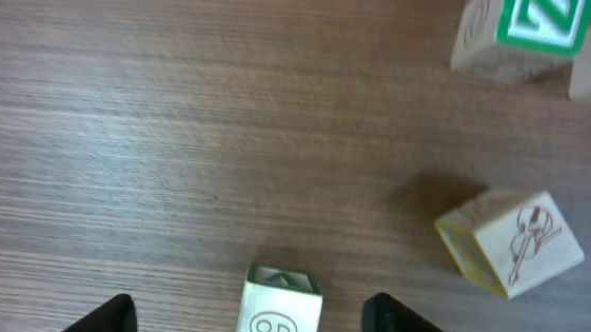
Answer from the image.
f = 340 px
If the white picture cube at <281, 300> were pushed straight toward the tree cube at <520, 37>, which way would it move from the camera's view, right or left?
right
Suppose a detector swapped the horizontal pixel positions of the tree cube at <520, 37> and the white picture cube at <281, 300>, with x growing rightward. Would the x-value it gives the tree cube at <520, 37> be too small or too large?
too small
